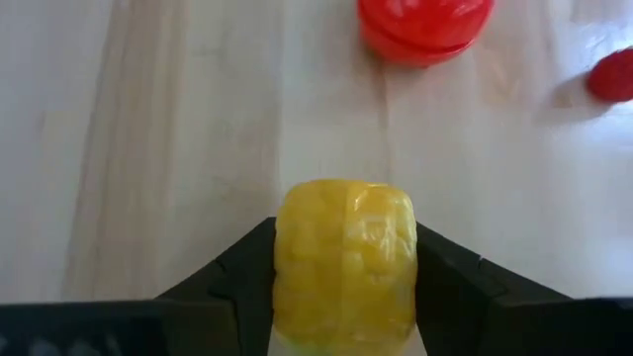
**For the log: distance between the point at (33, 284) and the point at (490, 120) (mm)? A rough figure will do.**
~194 mm

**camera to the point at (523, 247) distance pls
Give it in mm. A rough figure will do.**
~130 mm

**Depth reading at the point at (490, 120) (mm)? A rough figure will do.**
~145 mm

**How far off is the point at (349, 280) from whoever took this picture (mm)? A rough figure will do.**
~77 mm

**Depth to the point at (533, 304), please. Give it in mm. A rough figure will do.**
~50 mm

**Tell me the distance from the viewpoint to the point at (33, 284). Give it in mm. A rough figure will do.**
~114 mm

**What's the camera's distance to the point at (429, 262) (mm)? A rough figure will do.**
~81 mm

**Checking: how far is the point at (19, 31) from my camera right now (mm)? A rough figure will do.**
~140 mm

